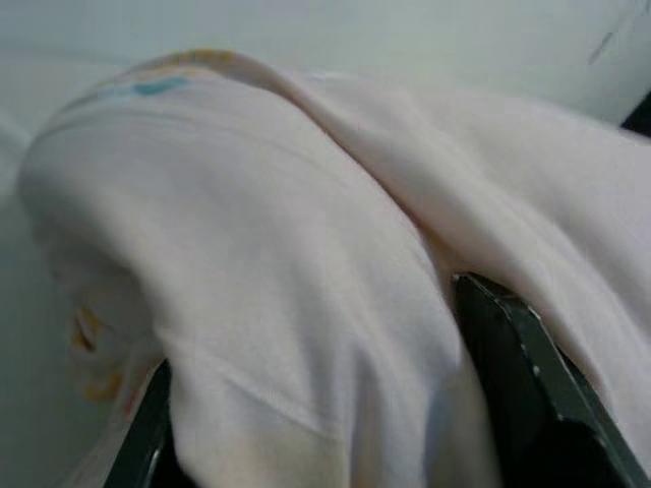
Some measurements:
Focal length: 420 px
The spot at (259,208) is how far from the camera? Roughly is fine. approximately 0.09 m
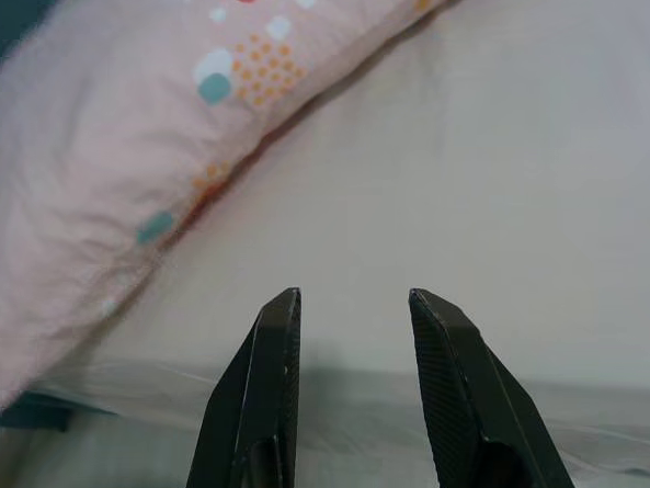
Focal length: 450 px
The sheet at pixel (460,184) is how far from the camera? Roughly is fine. approximately 0.36 m
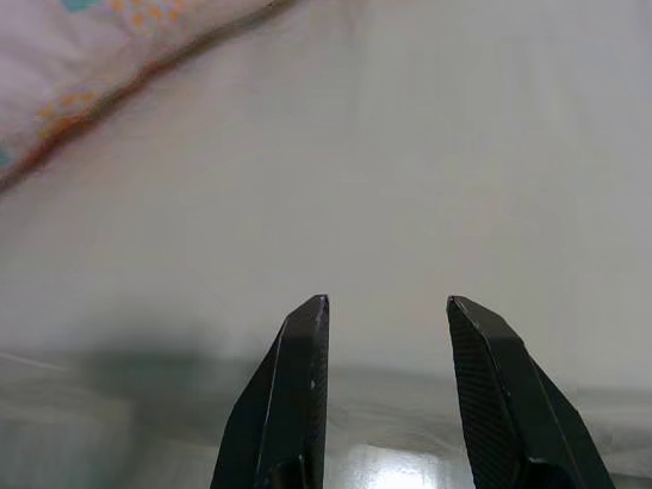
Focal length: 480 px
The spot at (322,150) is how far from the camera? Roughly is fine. approximately 0.37 m
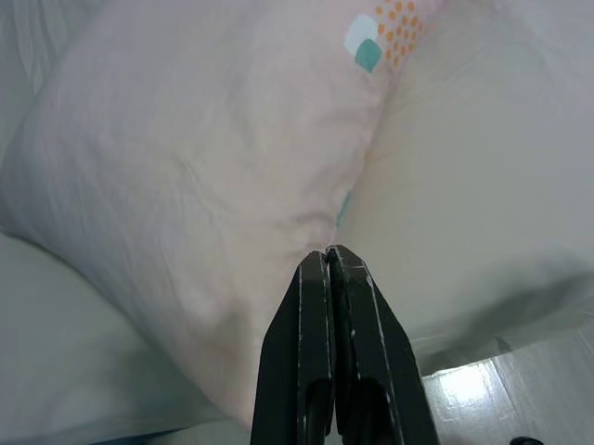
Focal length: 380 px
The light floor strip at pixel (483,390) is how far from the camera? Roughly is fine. approximately 0.71 m
